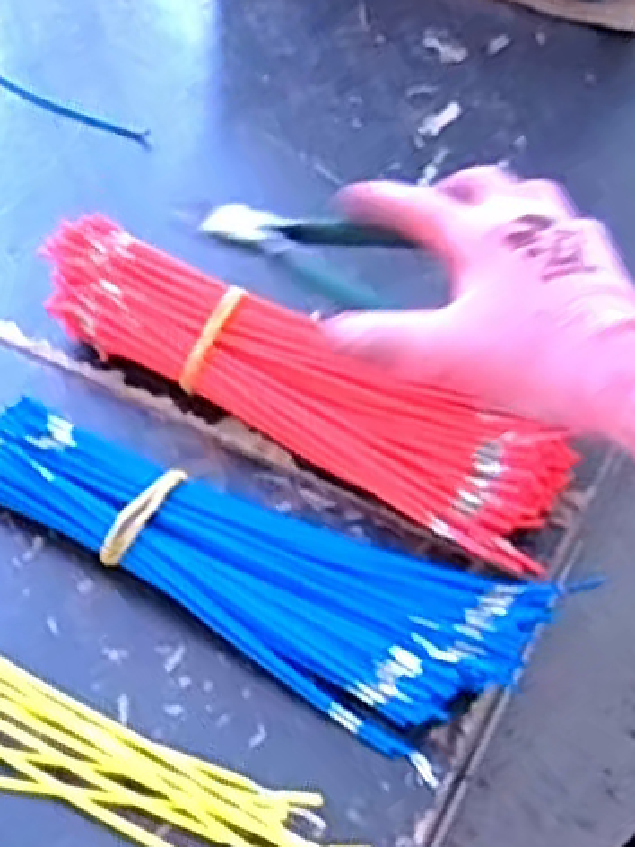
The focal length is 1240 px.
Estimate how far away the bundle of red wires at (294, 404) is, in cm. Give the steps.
Endpoints: (44, 255), (558, 499)
Real size ~ 25.3 cm
Apparent size = sqrt((558 - 44)**2 + (499 - 255)**2) = 569 px
Depth = focal length * real size / apparent size = 1240 * 25.3 / 569 = 55.1 cm
